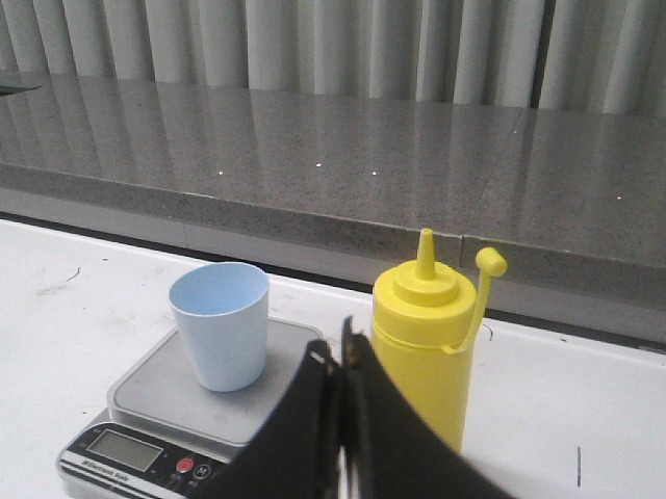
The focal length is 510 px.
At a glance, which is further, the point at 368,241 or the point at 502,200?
the point at 502,200

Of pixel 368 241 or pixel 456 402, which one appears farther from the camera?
pixel 368 241

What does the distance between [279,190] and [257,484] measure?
23.30 inches

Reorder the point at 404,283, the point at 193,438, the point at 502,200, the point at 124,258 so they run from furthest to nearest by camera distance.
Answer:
1. the point at 124,258
2. the point at 502,200
3. the point at 193,438
4. the point at 404,283

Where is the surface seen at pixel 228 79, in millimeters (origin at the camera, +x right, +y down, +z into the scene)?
(-246, -383, 1246)

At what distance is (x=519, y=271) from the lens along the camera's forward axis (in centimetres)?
51.3

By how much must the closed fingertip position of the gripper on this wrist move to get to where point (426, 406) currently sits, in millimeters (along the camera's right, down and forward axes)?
(53, 67, 185)

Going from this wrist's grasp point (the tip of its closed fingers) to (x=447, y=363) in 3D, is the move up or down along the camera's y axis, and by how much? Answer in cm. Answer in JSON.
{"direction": "down", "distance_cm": 3.9}

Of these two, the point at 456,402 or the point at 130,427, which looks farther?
the point at 130,427

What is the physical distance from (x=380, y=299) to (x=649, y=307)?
13.51 inches

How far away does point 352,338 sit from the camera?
0.367 ft

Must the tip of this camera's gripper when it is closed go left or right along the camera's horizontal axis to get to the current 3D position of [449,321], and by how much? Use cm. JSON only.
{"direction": "right", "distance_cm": 6.2}

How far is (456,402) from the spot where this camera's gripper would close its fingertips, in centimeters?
22.0

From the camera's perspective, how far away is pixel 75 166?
0.742 metres

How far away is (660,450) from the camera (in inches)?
15.62

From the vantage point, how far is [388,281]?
12.13 inches

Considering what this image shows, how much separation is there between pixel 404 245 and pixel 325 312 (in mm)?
115

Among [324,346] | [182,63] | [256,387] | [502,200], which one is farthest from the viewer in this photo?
[182,63]

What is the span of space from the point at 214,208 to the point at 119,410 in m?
0.291

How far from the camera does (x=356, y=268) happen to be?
0.599m

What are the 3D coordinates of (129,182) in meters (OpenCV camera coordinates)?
(-0.265, -0.073, 0.681)

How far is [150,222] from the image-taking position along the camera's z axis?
0.698 m

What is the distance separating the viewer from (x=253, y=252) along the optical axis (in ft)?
2.133

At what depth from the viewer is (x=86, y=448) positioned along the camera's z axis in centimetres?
38.3

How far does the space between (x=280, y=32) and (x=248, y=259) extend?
72.4cm

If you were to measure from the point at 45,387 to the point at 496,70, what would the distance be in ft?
3.204

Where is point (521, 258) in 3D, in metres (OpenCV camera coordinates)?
(0.189, 0.020, 0.507)
